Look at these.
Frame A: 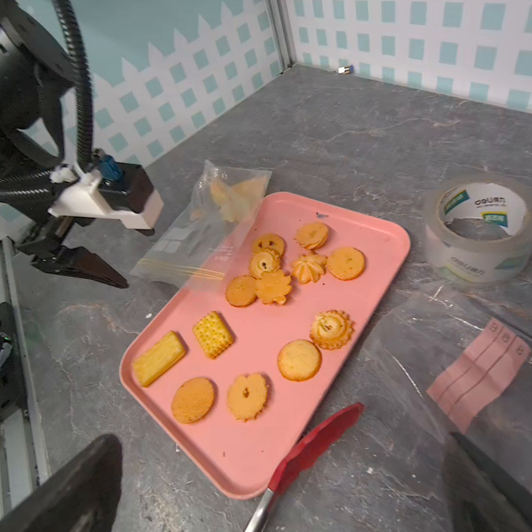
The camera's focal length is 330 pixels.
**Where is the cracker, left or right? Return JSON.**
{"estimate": "left"}

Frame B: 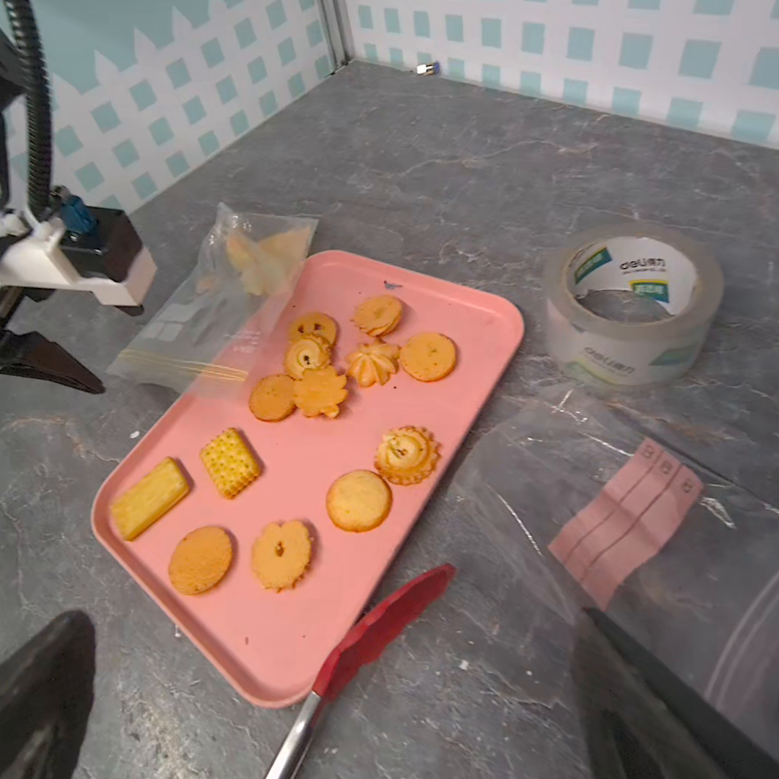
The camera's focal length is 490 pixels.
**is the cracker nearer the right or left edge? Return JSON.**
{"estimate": "left"}

